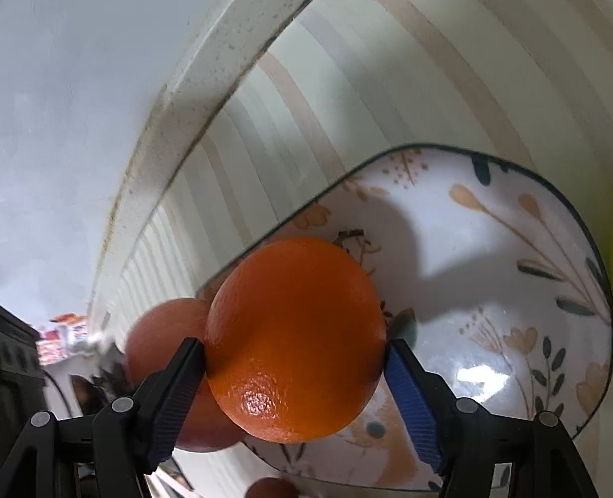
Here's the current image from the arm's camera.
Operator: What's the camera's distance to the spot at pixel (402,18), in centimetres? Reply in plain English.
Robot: About 11.4 cm from the camera.
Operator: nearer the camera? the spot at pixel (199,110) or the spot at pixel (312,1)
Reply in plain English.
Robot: The spot at pixel (312,1).
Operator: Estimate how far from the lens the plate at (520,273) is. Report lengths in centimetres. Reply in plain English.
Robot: I'd say 10.0 cm.
